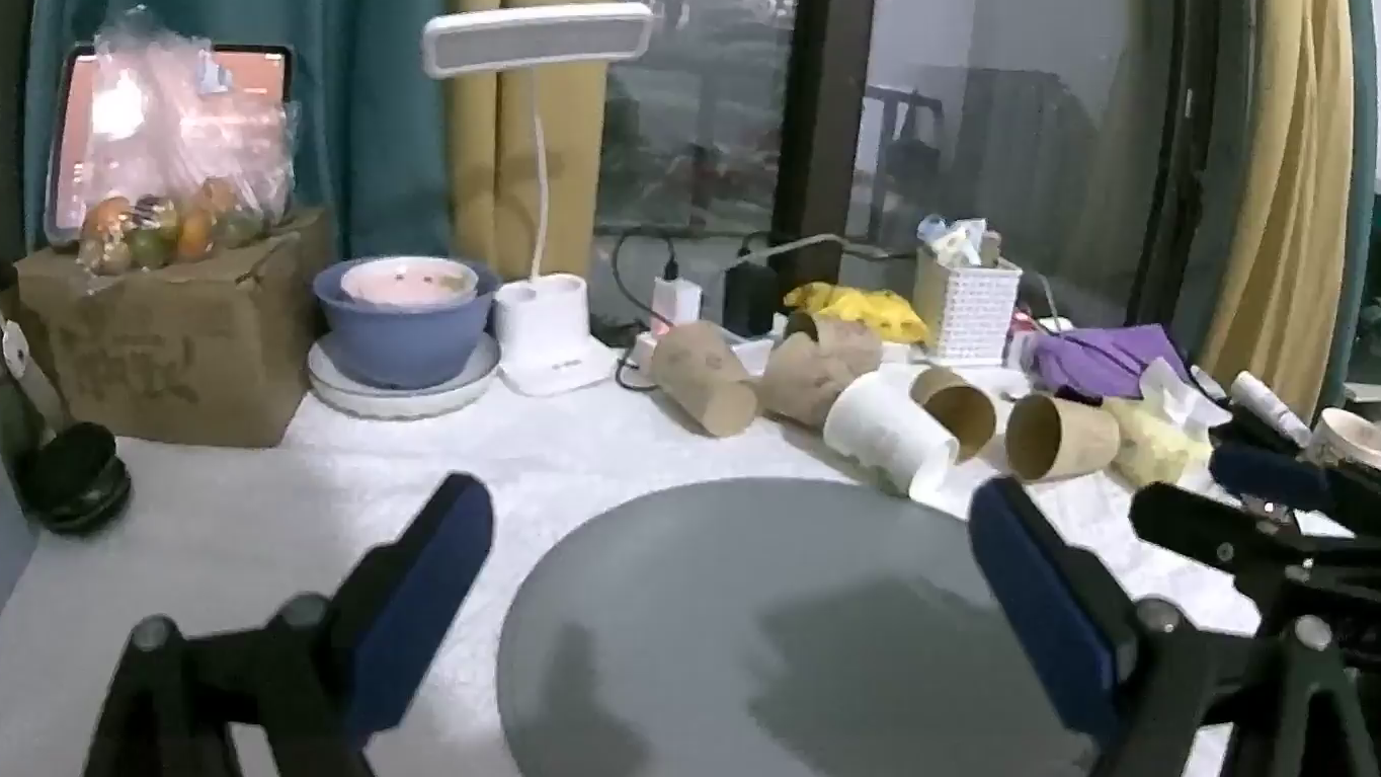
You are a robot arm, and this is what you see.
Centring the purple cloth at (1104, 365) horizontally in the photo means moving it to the left.
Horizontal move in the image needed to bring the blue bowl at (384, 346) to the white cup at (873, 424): right.
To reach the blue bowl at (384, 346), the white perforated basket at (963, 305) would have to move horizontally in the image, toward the left.
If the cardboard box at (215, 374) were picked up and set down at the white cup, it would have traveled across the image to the right.
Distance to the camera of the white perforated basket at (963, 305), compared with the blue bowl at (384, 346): farther.
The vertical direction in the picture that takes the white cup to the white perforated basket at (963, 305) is up.
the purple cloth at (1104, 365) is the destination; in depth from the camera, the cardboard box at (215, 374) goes farther
